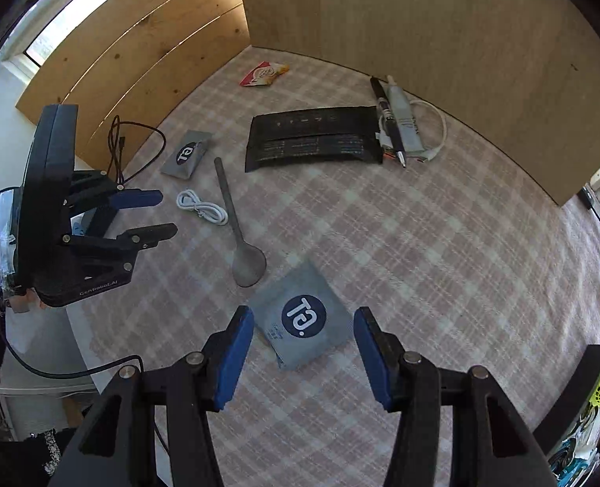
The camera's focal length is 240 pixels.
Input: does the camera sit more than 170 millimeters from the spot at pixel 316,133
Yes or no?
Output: Yes
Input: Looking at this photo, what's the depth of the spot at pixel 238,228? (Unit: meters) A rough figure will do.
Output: ~0.24 meters
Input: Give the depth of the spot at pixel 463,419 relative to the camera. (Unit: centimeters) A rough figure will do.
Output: ~5 centimeters
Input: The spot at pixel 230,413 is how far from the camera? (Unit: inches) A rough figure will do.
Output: ~7 inches
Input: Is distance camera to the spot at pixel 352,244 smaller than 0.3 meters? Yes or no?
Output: Yes
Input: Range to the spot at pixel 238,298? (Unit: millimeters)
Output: ~216 millimeters
